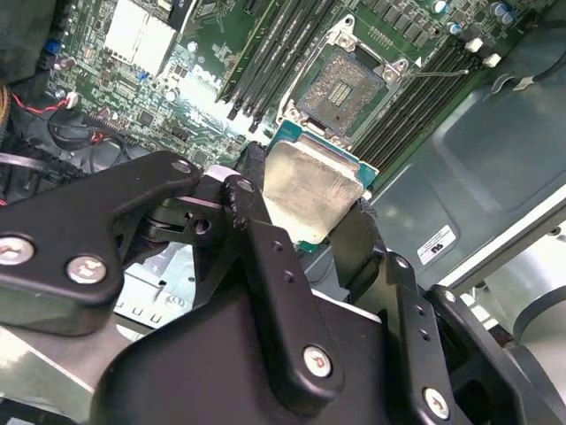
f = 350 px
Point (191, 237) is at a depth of 0.105 meters.
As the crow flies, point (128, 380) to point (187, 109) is 0.289 meters.
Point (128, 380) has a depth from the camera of 0.051 meters.
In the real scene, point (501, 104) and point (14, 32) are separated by 0.341 meters, point to point.
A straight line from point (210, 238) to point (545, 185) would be 0.192 meters long.
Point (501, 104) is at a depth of 0.262 meters.
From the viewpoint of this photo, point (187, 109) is 0.309 meters away.
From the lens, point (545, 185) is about 0.194 meters away.
